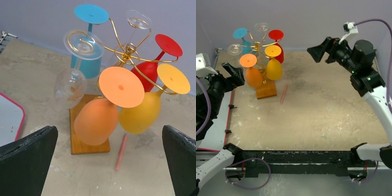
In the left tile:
what's the real distance the spot at pixel (60, 172) to the spot at pixel (22, 173)
I need it in centimeters.
Answer:
43.7
what's the real distance the spot at pixel (109, 120) to the spot at pixel (135, 154)
I need it in centimeters.
Answer:
32.5
what's the real distance the spot at pixel (34, 54) to the spot at pixel (95, 67)
I need it in centimeters.
Answer:
34.5
